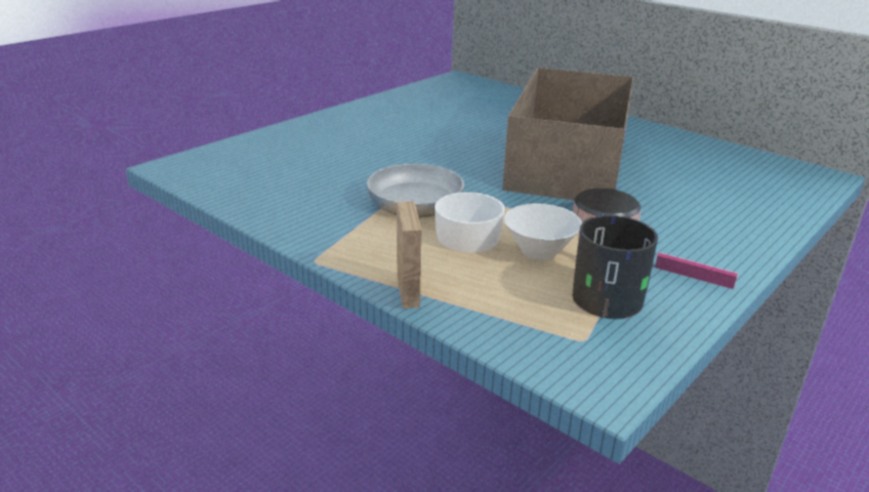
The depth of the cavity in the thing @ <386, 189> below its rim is 0.9 in.
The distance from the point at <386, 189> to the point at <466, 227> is 8.0 in.
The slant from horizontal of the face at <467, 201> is 88°.
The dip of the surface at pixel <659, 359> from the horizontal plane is 0°.
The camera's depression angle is 29°.
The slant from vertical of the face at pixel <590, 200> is 90°.
